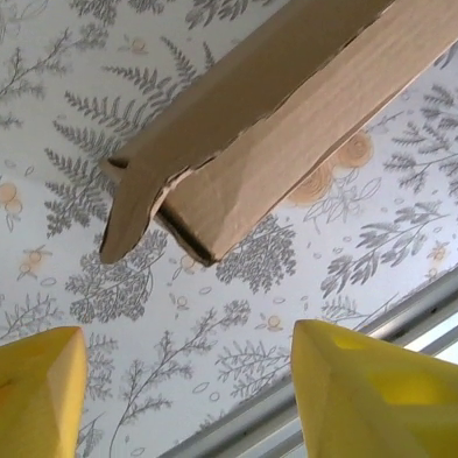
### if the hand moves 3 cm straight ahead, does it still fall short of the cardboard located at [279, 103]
Yes

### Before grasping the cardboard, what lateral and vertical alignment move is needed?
Right 2.6 cm and up 3.5 cm

